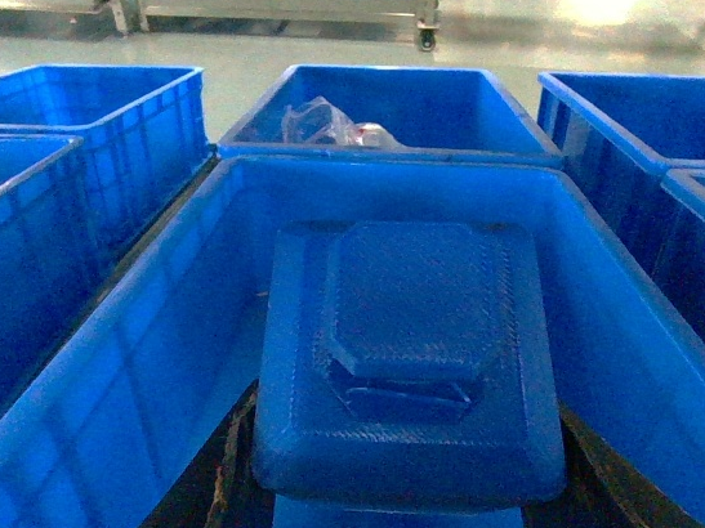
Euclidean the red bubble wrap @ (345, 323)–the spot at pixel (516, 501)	not visible
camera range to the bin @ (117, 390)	11.1 inches
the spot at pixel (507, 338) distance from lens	2.9 inches
